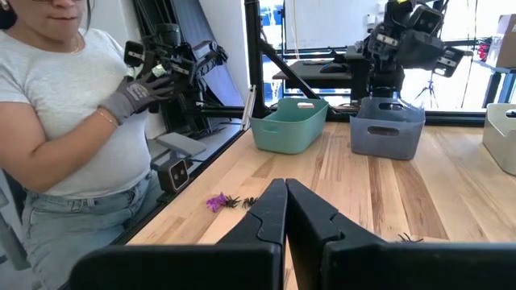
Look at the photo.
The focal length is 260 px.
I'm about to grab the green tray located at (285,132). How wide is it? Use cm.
16.7

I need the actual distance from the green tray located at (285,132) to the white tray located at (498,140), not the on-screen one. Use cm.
38.9

